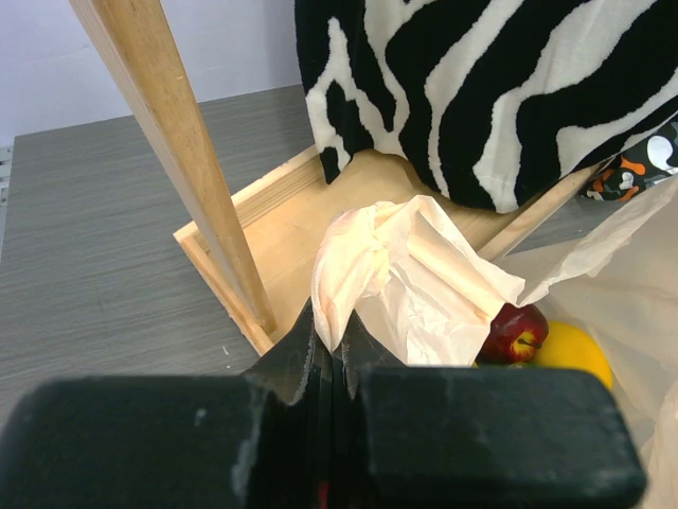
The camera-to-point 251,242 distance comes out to 48.7 centimetres.
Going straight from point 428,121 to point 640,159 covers 23.1 centimetres.
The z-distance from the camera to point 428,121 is 43.1 centimetres.
